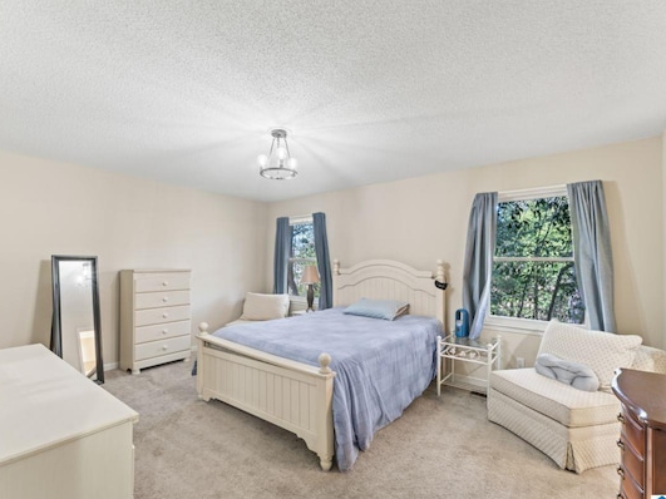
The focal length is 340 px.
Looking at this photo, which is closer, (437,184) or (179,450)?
(179,450)

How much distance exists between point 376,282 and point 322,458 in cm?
246

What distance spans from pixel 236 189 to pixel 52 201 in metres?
2.08

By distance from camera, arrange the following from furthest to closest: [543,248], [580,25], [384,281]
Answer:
[384,281]
[543,248]
[580,25]

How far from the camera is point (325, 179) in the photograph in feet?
13.9

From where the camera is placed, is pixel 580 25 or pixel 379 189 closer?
pixel 580 25

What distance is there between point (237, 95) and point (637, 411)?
2.38 meters

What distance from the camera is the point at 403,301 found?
4.07 m

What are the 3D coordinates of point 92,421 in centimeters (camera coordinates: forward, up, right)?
(114, -60, -83)

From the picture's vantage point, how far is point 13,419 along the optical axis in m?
1.16

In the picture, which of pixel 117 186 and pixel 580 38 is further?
pixel 117 186

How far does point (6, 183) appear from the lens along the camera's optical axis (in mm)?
3243

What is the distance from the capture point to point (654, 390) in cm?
119

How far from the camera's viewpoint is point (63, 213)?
362 centimetres

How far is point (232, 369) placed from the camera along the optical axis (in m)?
2.81

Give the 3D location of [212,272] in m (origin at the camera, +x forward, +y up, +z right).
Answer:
(5.05, -0.35, -1.81)

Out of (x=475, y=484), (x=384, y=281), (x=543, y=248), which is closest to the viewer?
(x=475, y=484)

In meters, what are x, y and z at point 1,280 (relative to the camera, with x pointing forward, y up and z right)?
(3.21, -0.30, -3.22)

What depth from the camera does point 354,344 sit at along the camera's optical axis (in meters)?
2.62

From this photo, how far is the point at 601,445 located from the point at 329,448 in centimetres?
177

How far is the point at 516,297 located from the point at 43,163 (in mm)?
5102

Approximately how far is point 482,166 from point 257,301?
3.45 metres

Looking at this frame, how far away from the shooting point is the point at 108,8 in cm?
143
